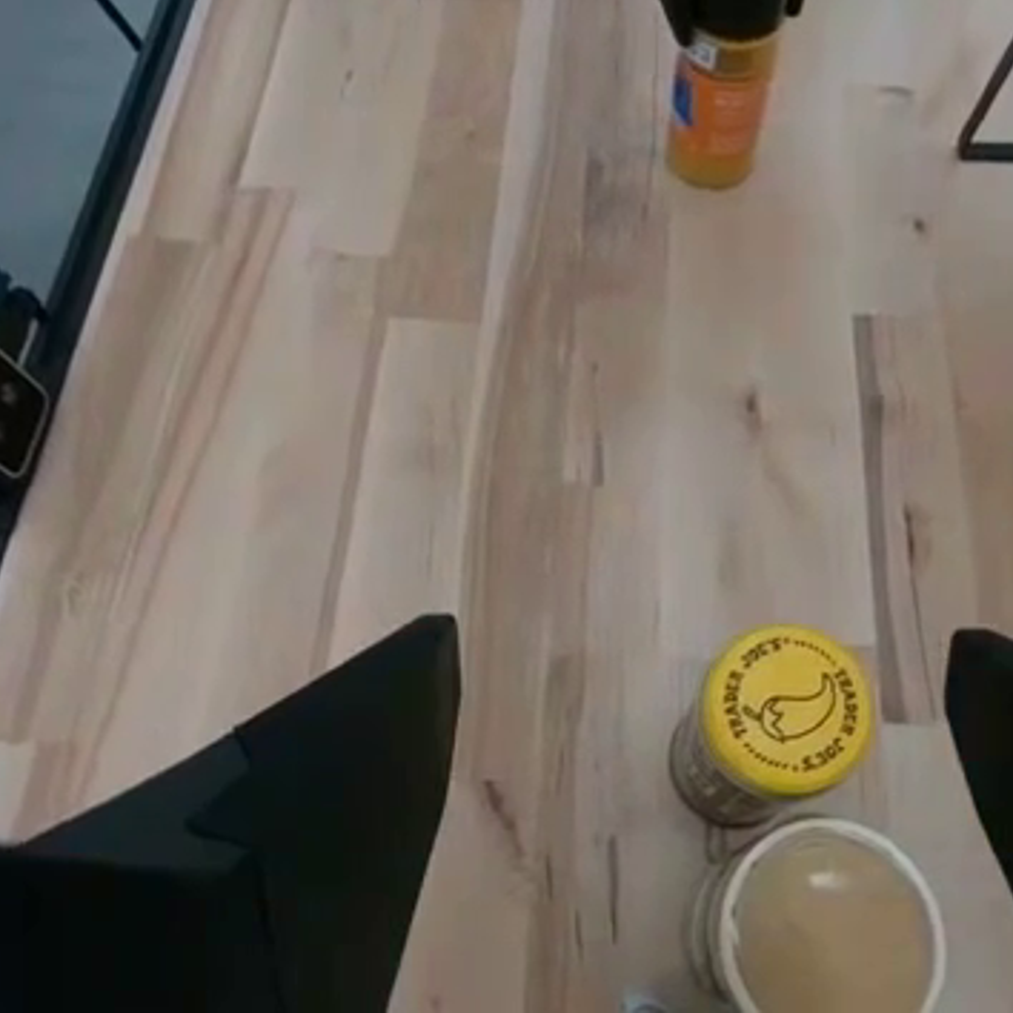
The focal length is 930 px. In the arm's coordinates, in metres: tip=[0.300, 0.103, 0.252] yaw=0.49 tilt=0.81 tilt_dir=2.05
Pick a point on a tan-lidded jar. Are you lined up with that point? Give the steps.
Tan-lidded jar: at (819, 914)
Going straight down, the gripper lands at: (647, 865)
Gap right in the picture ≈ 0.041 m
Gap up in the picture ≈ -0.022 m
Picture right, in the arm's axes = (cos(yaw), sin(yaw)) = (cos(0.49), sin(0.49)) = (0.882, 0.471)
Picture up, in the arm's axes = (-sin(yaw), cos(yaw)) = (-0.471, 0.882)
Move = gap right × picture right + gap up × picture up = 0.041 × (0.882, 0.471) + (-0.022) × (-0.471, 0.882) = (0.047, 0.000) m
Goal = tip + move = (0.300, 0.103) + (0.047, 0.000) = (0.347, 0.103) m
Length of the move = √(0.047² + 0.000²) = 0.047 m
Lined up (within 0.02 m)? 0.047 ≥ 0.02, so no
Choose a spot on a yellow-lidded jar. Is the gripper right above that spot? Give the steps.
Yellow-lidded jar: at (785, 711)
Going straight down, the gripper lands at: (647, 865)
Gap right in the picture ≈ 0.035 m
Gap up in the picture ≈ 0.031 m
Picture right, in the arm's axes = (cos(yaw), sin(yaw)) = (cos(0.49), sin(0.49)) = (0.882, 0.471)
Picture up, in the arm's axes = (-sin(yaw), cos(yaw)) = (-0.471, 0.882)
Move = gap right × picture right + gap up × picture up = 0.035 × (0.882, 0.471) + 0.031 × (-0.471, 0.882) = (0.016, 0.044) m
Goal = tip + move = (0.300, 0.103) + (0.016, 0.044) = (0.316, 0.147) m
Length of the move = √(0.016² + 0.044²) = 0.047 m
Lined up (within 0.02 m)? 0.047 ≥ 0.02, so no
